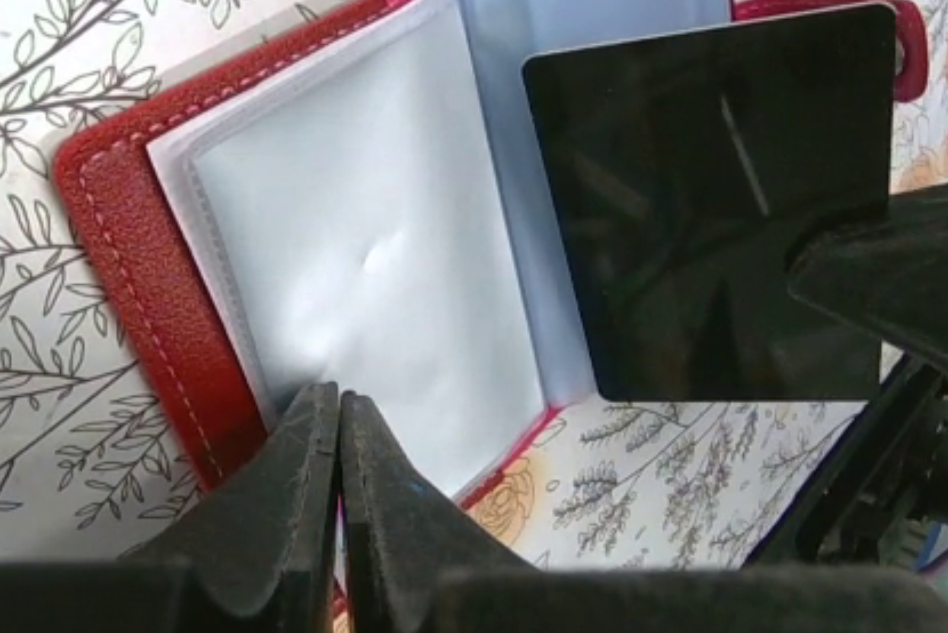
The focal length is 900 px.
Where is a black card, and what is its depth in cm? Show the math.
Location: (709, 147)
Endpoints: (556, 202), (885, 202)
Size in the image = 885 − 556 = 329 px
Actual size ≈ 5.4 cm
Distance from the camera = focal length × actual size ÷ size in the image = 900 × 5.4 ÷ 329 = 14.8 cm
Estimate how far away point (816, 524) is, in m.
0.33
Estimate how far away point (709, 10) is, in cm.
19.2
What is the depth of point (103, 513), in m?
0.14
